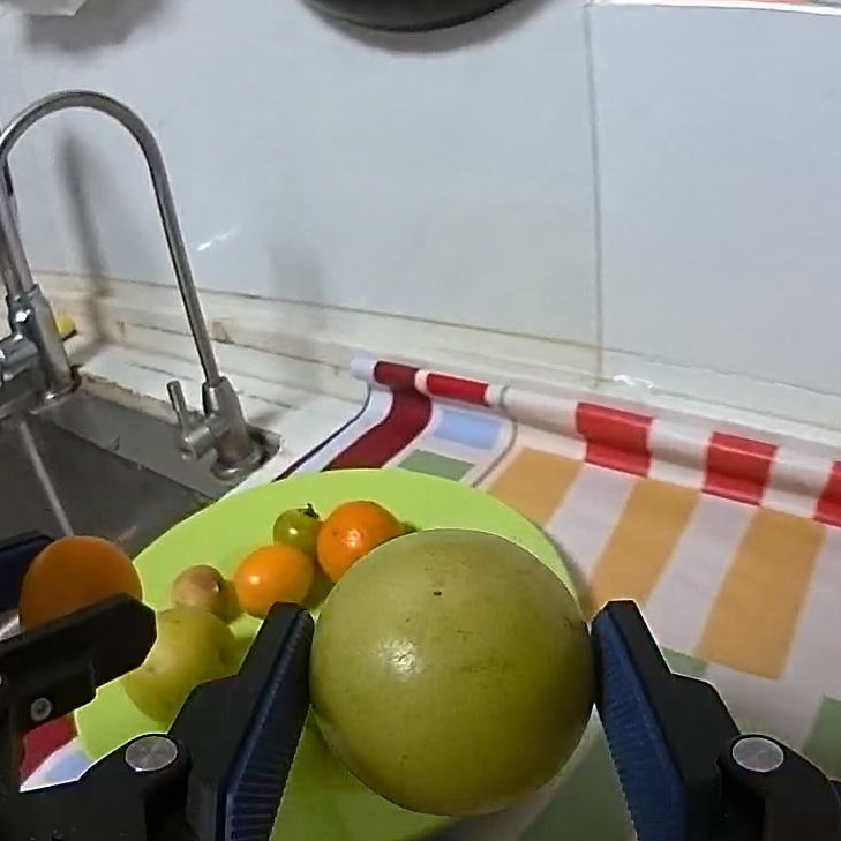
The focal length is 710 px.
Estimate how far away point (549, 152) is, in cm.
34.1
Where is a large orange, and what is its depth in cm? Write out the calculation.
Pixel: (278, 571)
Edges: (233, 589), (314, 565)
Span in pixels = √((314 - 233)² + (589 - 565)²) = 84 px
Actual span ≈ 3.8 cm
Distance = focal length · actual span / span in pixels = 710 · 3.8 / 84 = 32.1 cm
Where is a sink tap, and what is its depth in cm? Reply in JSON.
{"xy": [213, 426], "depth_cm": 44.0}
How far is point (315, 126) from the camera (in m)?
0.41
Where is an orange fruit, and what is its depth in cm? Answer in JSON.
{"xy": [73, 571], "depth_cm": 15.1}
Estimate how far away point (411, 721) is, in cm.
9.6
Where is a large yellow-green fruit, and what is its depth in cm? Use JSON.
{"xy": [451, 650], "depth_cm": 9.7}
